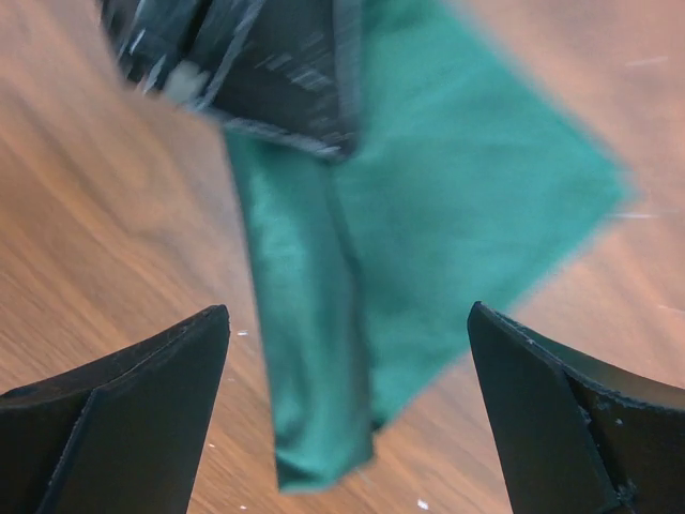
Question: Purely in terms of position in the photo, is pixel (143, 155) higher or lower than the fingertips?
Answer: Higher.

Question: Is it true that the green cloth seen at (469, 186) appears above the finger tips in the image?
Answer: Yes.

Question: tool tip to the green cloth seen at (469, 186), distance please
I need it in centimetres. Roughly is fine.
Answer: Approximately 9 cm.

